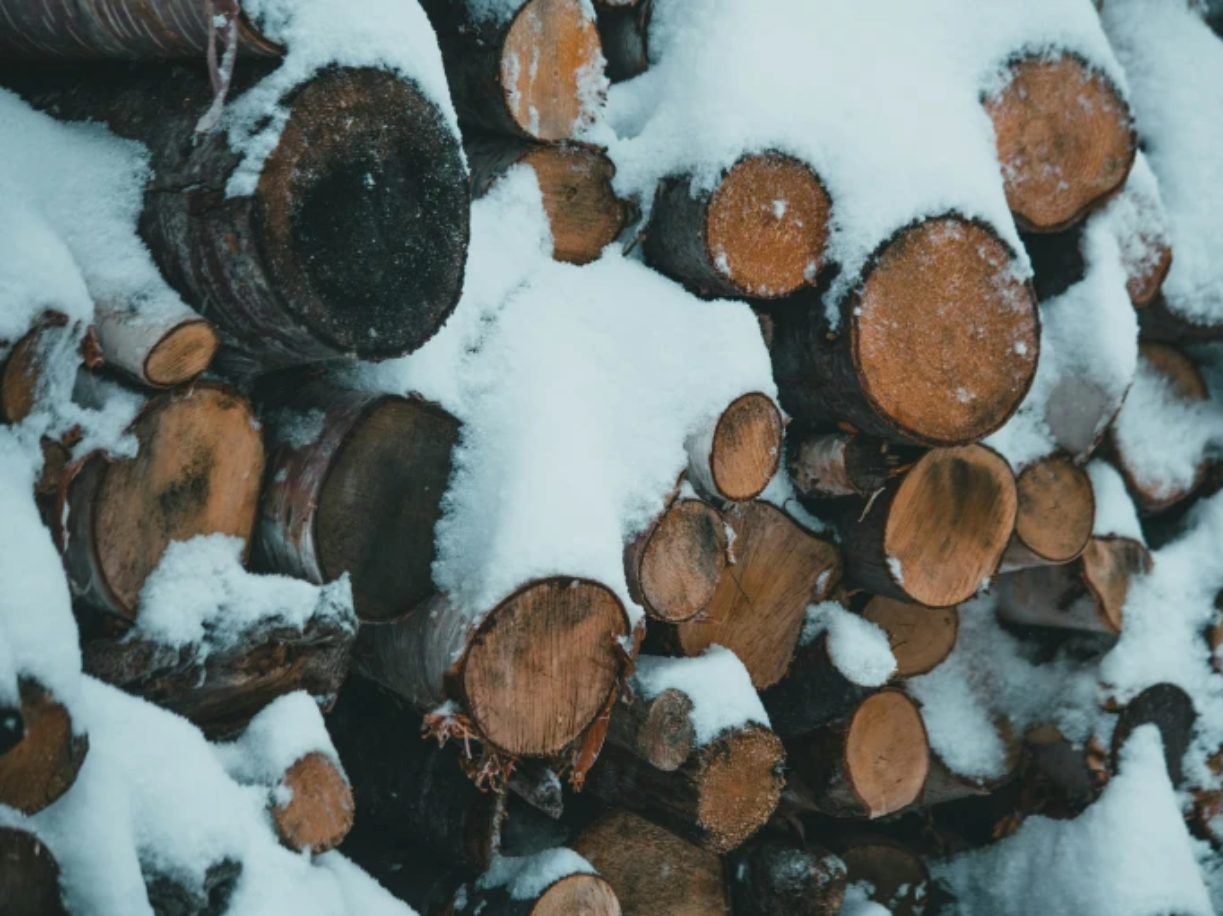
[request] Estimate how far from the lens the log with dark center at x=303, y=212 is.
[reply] around 1137 millimetres
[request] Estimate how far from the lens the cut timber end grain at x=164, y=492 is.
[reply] around 1183 millimetres
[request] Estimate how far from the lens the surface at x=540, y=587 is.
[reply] around 1254 millimetres
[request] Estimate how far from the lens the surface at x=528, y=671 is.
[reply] around 1276 millimetres
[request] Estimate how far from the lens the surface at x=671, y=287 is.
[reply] around 1505 millimetres
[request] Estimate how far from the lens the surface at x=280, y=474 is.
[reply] around 1260 millimetres
